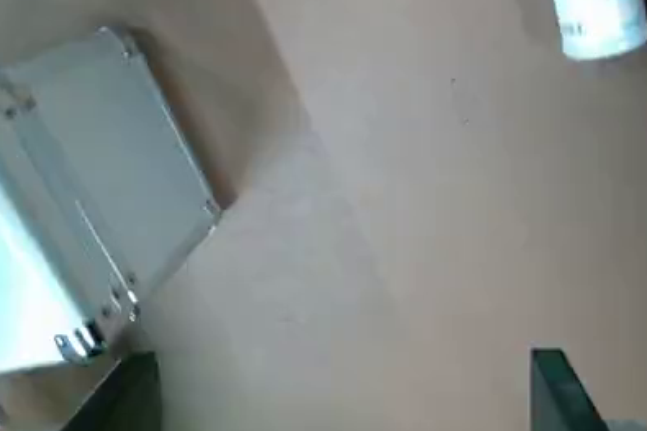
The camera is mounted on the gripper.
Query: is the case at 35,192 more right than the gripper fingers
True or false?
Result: False.
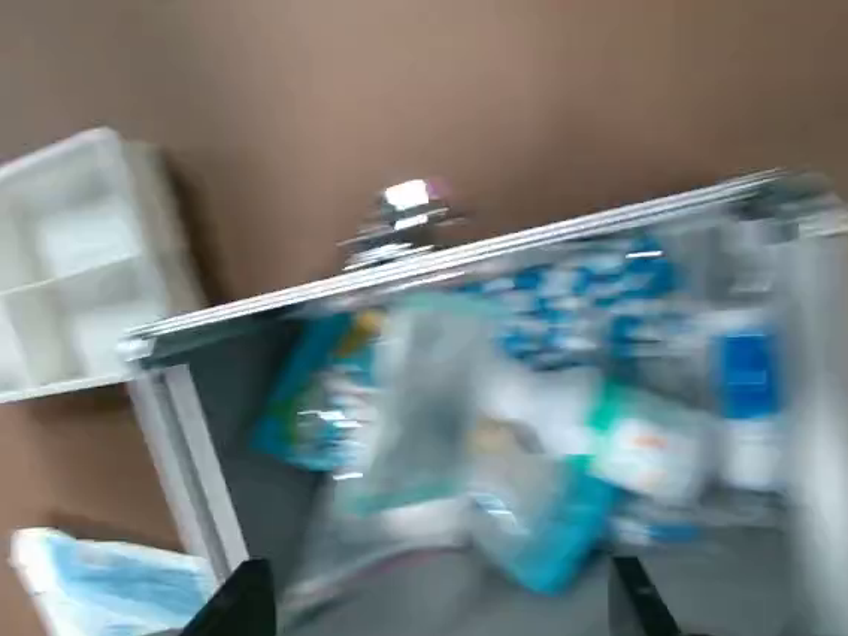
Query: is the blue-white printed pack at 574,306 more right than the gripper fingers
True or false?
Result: True.
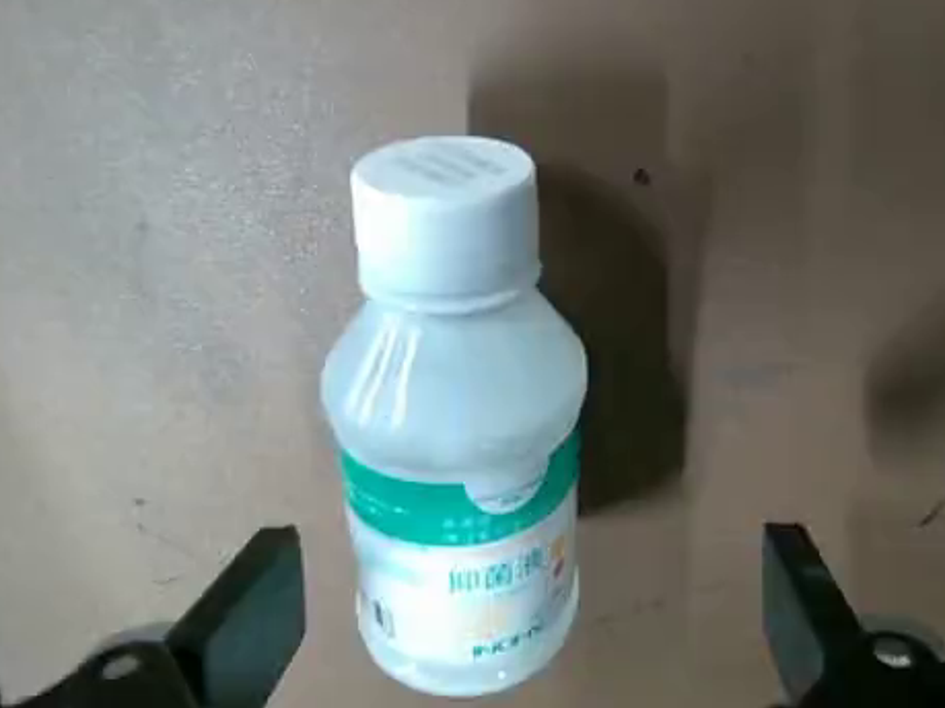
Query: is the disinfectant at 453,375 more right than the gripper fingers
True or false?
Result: False.
